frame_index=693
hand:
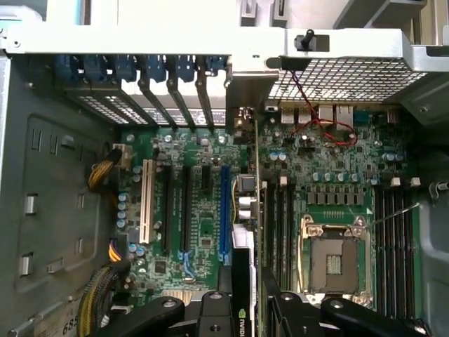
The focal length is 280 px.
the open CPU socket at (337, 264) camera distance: 287mm.
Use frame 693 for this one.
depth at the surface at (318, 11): 327mm.
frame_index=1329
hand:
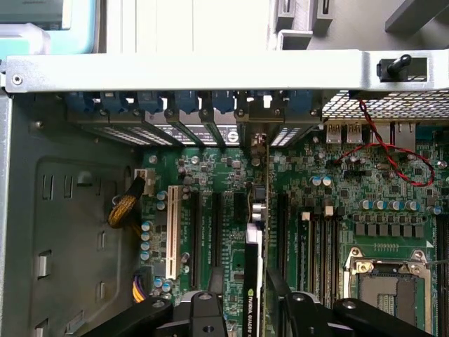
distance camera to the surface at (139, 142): 248mm.
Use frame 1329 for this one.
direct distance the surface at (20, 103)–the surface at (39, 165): 32mm.
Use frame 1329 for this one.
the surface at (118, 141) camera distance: 234mm.
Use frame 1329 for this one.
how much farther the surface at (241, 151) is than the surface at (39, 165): 121mm.
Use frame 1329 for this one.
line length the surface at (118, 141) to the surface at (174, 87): 134mm.
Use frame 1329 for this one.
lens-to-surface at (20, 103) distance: 131mm.
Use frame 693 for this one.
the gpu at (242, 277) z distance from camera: 118mm.
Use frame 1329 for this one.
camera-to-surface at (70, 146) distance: 170mm.
